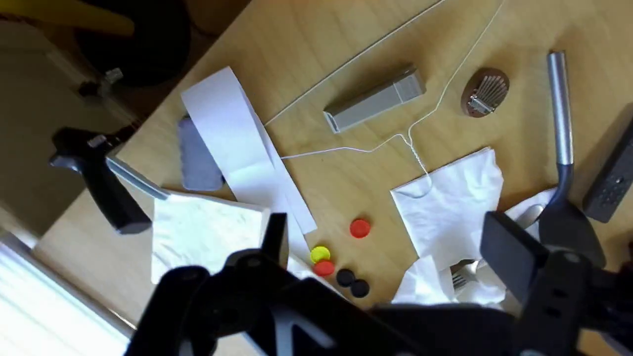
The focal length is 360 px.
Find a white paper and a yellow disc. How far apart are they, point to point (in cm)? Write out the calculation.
White paper: at (227, 122), depth ≈ 49.6 cm
Yellow disc: at (319, 253), depth ≈ 57.9 cm
Offset across the image ≈ 23.3 cm
Depth offset = 57.9 - 49.6 = 8.3 cm
Straight-line distance = sqrt(offset across the image^2 + depth offset^2) = sqrt(23.3^2 + 8.3^2) = 24.7 cm
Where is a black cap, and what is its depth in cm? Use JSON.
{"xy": [359, 286], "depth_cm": 59.4}
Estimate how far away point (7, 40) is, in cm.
99.1
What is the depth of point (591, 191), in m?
0.546
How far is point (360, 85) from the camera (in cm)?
50.4
